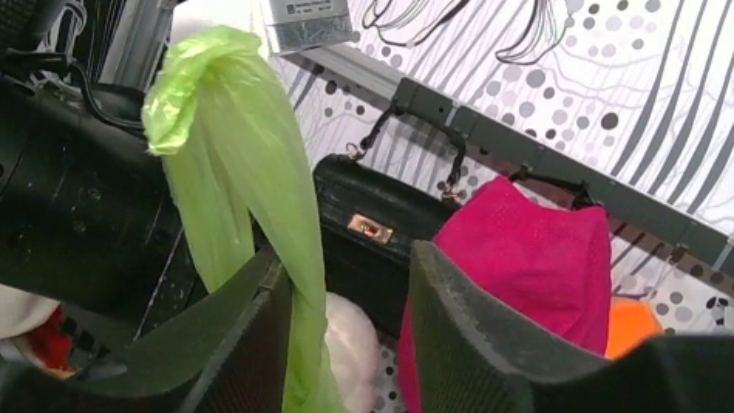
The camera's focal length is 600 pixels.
Input: Which direction, right or left, takes the gripper farther from the bag at 373,215?
Output: left
Input: Is the small white plush toy at 353,339 at a distance of more than 27 centimeters from the gripper's fingertips, in a straight line?
Output: Yes.
Input: Looking at this image, if the gripper moves 15 centimeters forward, will the fingertips stop short of the bag at 373,215?
Output: Yes.
Input: In the image, should the bag at 373,215 move up or down to reach the small white plush toy at 353,339?
Output: down
